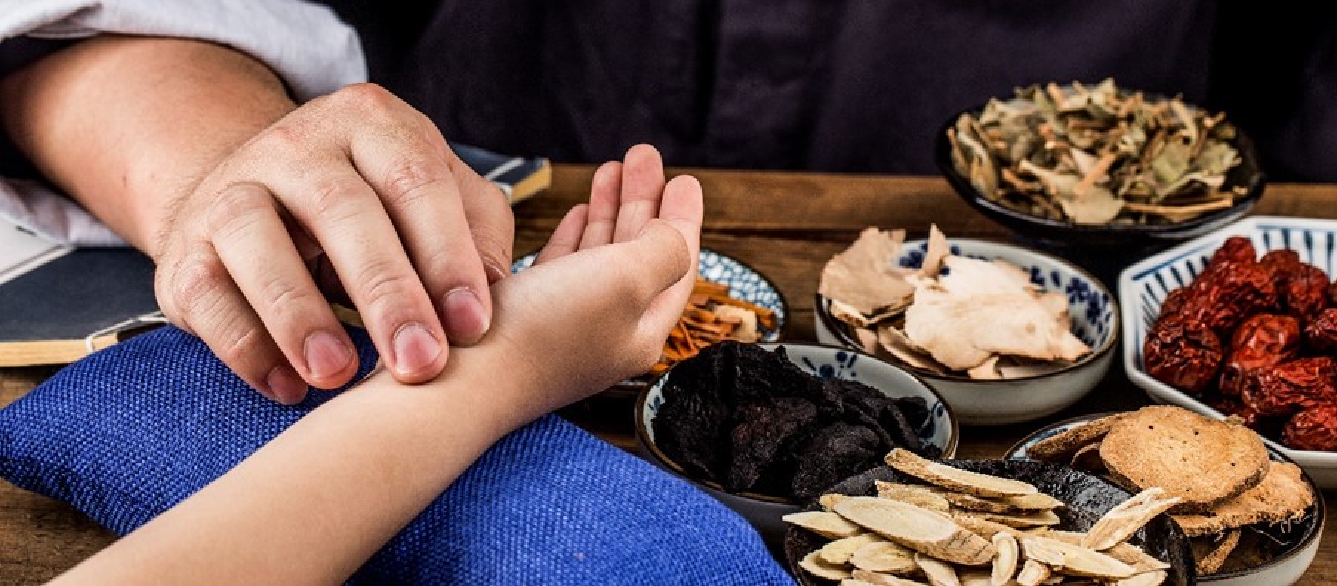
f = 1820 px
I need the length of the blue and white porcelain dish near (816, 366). 11 cm
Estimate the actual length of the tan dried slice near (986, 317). 7 cm
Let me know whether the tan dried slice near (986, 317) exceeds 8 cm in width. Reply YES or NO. NO
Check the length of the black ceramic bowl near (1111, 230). 13 cm
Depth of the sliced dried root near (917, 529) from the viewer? 56 cm
